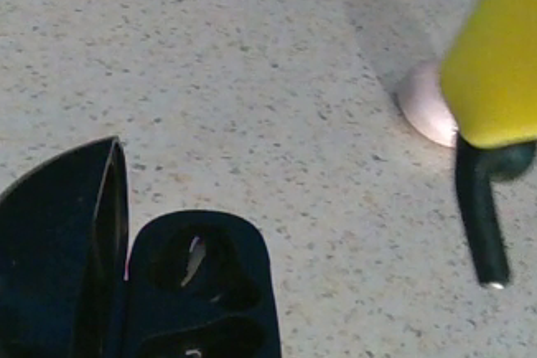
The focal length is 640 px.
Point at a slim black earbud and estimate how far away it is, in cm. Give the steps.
Pixel: (478, 167)
Opposite edges: (487, 285), (496, 149)
Size in the image = √((496 - 487)² + (285 - 149)²) = 136 px
Physical size ≈ 2.3 cm
Depth = focal length × physical size / size in the image = 640 × 2.3 / 136 = 10.8 cm
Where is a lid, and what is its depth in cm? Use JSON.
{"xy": [43, 271], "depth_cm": 6.8}
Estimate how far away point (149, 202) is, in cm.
24.1
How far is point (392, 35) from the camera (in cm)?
36.2
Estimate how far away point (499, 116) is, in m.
0.097
